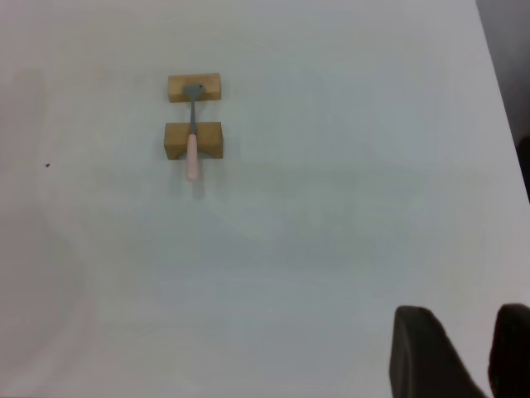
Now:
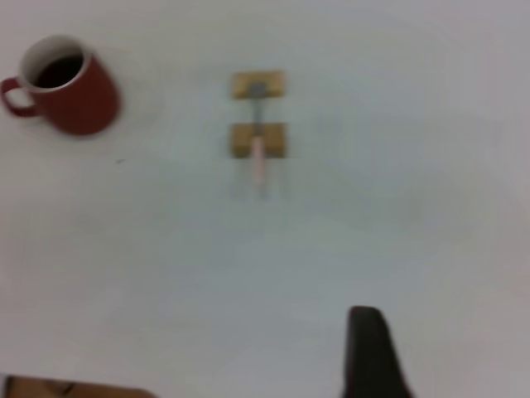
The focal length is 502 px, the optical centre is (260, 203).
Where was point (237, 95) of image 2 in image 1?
[172, 98]
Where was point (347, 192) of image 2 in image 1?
[285, 190]
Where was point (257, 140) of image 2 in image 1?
[192, 137]
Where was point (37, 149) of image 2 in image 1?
out of view
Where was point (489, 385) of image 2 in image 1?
hidden
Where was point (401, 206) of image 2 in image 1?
[339, 203]
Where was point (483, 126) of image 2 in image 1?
[414, 126]
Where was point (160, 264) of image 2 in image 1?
[88, 268]
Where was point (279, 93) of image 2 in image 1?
[216, 95]
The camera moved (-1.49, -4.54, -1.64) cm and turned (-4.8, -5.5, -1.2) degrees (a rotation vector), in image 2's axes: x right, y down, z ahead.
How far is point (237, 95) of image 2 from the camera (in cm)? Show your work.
Match in image 1: (172, 98)
Lens distortion: small
Corrected for the turn = (172, 98) rotated by (4.8, 5.5, 1.2) degrees = (222, 53)
Shift in y = 53 − 95 = -42 px
Pixels from centre = 53 − 203 = -150 px
Depth = (focal length × move down − pixels from centre × move ahead) ÷ shift = (502 × (-4.54) − (-150) × (-1.64)) ÷ (-42) = (-2279.08 − 246) ÷ (-42) = -2525.08 ÷ (-42) = 60.1 cm
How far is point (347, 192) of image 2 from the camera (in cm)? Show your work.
Match in image 1: (285, 190)
Lens distortion: small
Corrected for the turn = (285, 190) rotated by (4.8, 5.5, 1.2) degrees = (335, 148)
Shift in y = 148 − 192 = -44 px
Pixels from centre = 148 − 203 = -55 px
Depth = (focal length × move down − pixels from centre × move ahead) ÷ shift = (502 × (-4.54) − (-55) × (-1.64)) ÷ (-44) = (-2279.08 − 90.2) ÷ (-44) = -2369.28 ÷ (-44) = 53.8 cm
